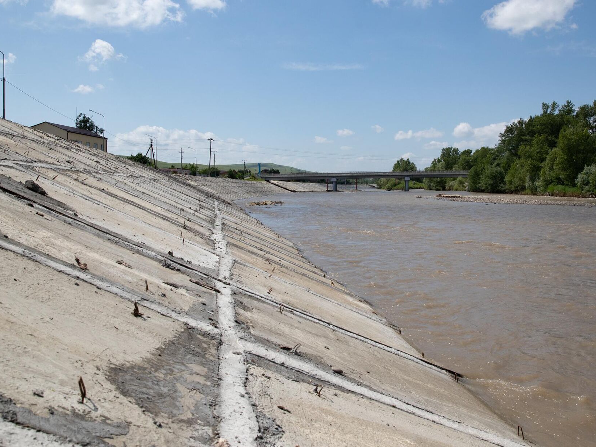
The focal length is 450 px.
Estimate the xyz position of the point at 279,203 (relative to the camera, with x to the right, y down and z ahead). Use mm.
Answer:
(-2094, -2270, 50214)

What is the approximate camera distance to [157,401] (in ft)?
8.51

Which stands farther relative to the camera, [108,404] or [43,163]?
[43,163]

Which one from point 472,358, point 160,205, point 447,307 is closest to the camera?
point 472,358

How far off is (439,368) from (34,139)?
602 inches

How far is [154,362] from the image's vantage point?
3038mm

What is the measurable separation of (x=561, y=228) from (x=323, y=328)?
72.3ft

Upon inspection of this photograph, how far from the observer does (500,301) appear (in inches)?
364

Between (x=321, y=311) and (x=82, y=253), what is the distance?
333 centimetres

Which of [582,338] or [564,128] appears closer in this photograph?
[582,338]

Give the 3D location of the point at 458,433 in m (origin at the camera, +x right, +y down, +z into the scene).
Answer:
(1.34, 1.75, 3.71)

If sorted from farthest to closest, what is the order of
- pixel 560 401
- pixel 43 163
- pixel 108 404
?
pixel 43 163 → pixel 560 401 → pixel 108 404

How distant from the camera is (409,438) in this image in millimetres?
3165

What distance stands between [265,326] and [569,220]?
28342 mm

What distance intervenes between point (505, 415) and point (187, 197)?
18.0 meters

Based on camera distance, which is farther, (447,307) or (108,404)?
(447,307)

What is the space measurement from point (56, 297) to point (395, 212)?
117 ft

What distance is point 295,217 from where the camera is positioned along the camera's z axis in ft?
106

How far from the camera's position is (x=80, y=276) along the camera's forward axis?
4012 millimetres

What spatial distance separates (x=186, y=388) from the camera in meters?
2.86

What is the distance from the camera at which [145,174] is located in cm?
2348

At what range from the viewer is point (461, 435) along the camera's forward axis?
3691mm

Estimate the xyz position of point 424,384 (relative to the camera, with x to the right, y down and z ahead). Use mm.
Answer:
(1380, 1768, 4888)
